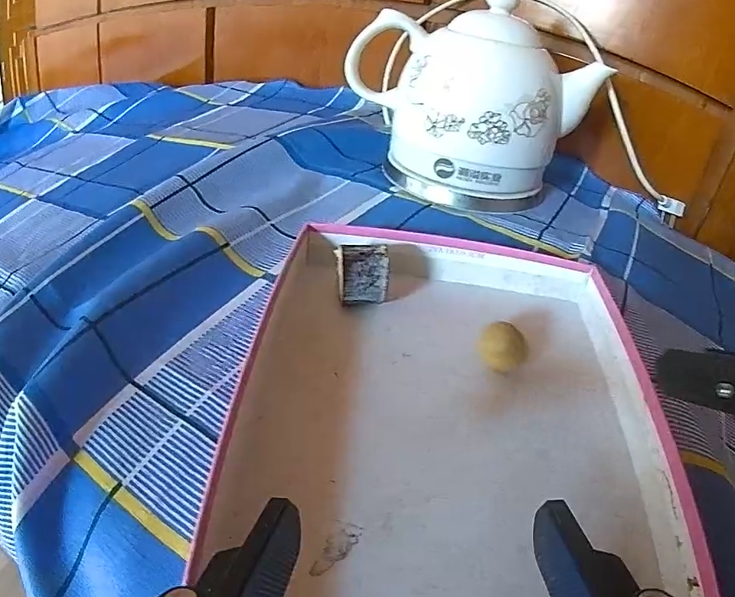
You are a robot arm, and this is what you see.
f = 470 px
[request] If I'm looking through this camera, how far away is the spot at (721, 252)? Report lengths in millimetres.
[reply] 456
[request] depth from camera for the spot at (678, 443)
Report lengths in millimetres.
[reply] 194
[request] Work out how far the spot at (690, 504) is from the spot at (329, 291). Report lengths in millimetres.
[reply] 220
